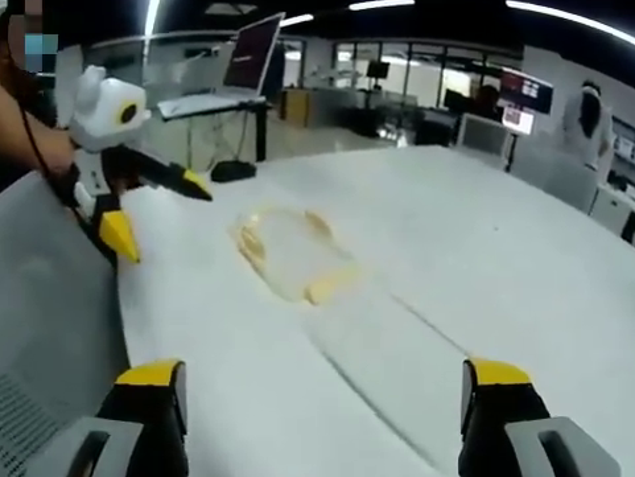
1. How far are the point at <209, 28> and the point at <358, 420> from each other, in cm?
614.3 cm
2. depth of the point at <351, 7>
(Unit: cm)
386.8 cm
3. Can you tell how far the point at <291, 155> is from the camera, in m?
3.265 m
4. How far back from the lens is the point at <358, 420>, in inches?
7.1 in
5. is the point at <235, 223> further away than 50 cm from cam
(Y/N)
N
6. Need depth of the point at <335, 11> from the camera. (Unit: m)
4.122 m
